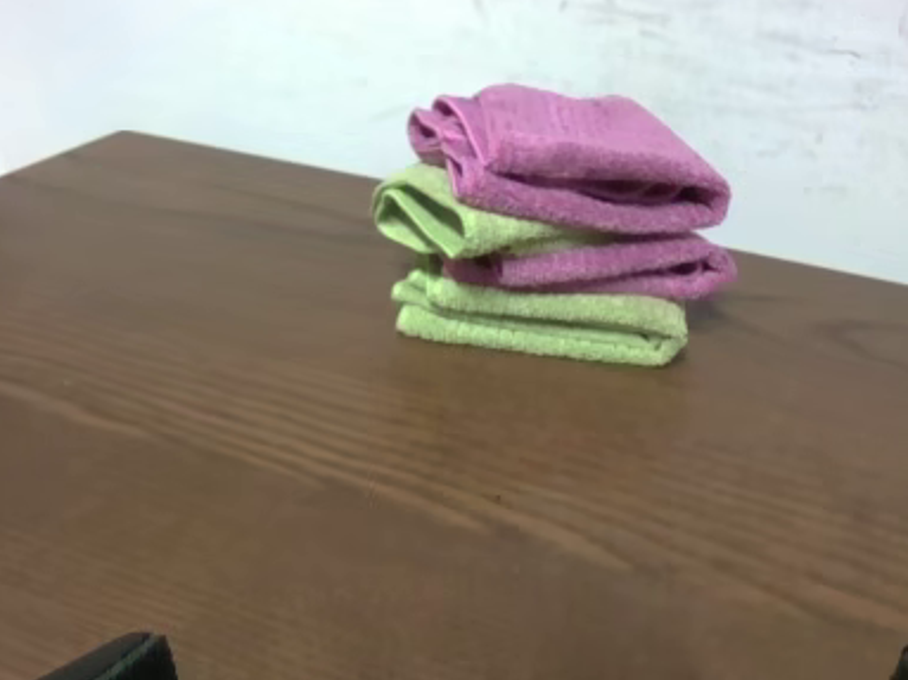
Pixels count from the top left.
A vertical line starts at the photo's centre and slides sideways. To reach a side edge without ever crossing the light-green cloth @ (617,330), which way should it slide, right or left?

left

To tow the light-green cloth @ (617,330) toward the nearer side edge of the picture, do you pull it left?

no

